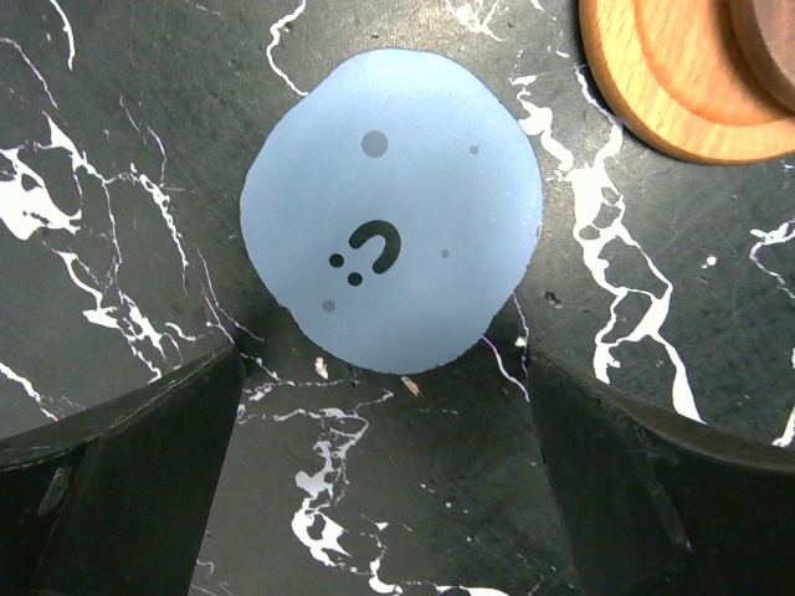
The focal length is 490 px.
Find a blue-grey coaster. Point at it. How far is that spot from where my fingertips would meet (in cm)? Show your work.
Where the fingertips would meet: at (382, 363), depth ≈ 14.9 cm
Blue-grey coaster: at (391, 211), depth ≈ 13.7 cm
Forward = object depth - fingertip depth = 13.7 - 14.9 = -1.2 cm
Right of the fingertips ≈ 0.3 cm
Down from the fingertips ≈ -4.4 cm
Straight-line distance = √(forward² + right² + down²) = √((-1.2)² + 0.3² + (-4.4)²) = 4.6 cm
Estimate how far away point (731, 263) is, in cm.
14.5
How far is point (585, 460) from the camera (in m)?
0.104
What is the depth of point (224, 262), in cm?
14.1
